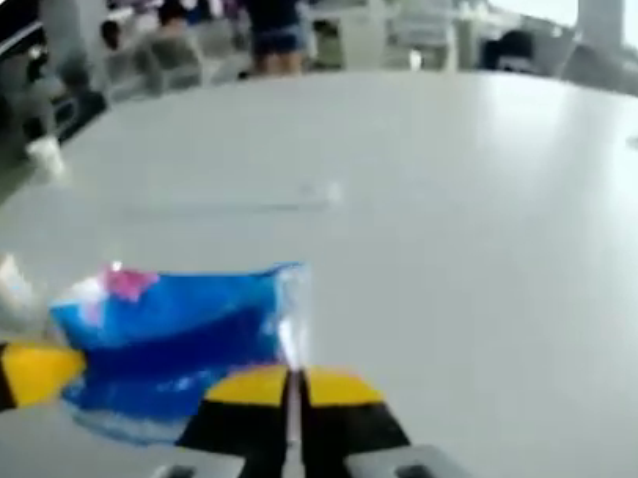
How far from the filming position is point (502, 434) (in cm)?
18.2

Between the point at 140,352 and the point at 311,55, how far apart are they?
9.504ft

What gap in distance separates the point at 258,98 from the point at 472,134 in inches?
18.61

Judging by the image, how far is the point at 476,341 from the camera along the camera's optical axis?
0.242m

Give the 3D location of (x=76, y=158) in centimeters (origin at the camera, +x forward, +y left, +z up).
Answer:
(61.6, 56.4, 18.5)

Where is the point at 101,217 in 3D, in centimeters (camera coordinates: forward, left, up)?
(41.4, 31.6, 2.8)

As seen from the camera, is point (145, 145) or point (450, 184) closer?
point (450, 184)

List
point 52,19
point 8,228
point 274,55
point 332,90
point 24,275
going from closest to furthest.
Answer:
point 24,275, point 8,228, point 332,90, point 274,55, point 52,19

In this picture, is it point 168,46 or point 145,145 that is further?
point 168,46

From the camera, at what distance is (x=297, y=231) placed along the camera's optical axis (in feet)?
1.176

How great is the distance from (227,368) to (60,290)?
321mm

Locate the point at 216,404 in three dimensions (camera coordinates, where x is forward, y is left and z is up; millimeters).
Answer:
(79, 27, -45)

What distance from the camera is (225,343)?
0.134 metres

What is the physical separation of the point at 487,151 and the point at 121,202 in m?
0.563

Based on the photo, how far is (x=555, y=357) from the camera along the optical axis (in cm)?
21.6

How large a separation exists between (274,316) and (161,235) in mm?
299

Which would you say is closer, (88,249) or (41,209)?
(88,249)

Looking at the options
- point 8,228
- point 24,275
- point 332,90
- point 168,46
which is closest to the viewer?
point 24,275

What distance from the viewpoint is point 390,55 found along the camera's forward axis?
2.598m

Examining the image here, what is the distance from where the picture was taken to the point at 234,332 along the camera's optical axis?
13.4 cm

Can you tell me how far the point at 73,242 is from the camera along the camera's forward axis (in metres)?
0.375

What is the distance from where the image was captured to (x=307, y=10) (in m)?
2.144

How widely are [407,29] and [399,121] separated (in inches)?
100.66
